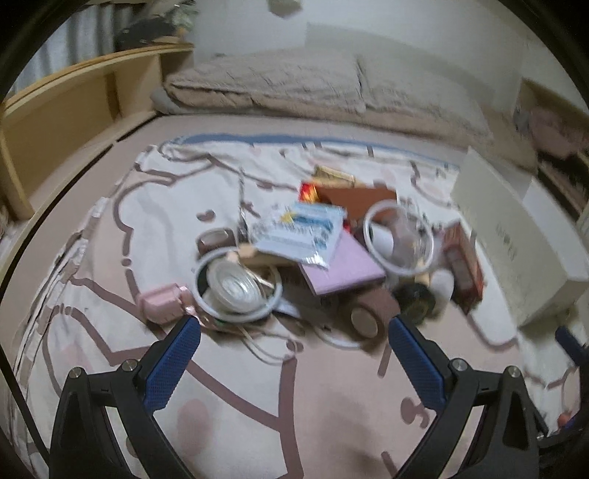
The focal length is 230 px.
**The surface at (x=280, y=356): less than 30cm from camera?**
Yes.

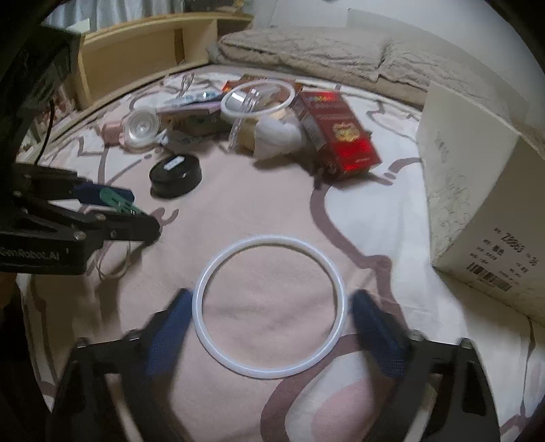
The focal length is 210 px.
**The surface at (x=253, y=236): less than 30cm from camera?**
Yes.

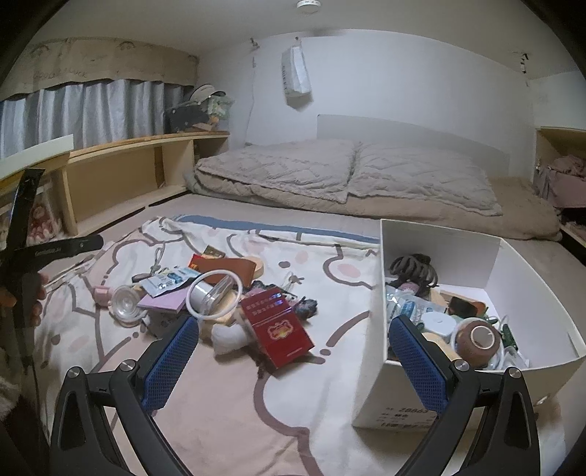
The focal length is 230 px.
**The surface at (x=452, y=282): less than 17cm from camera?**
No.

